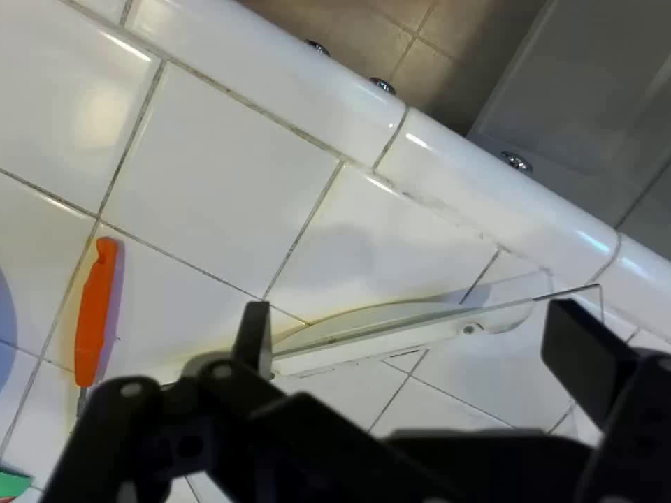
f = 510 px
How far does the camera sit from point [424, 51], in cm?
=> Around 122.1 cm
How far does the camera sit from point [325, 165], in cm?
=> Around 30.1 cm
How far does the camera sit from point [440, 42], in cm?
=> Around 121.4 cm
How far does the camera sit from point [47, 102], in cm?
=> Around 28.2 cm
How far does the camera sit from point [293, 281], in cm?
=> Around 32.5 cm
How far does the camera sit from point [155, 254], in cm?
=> Around 31.5 cm
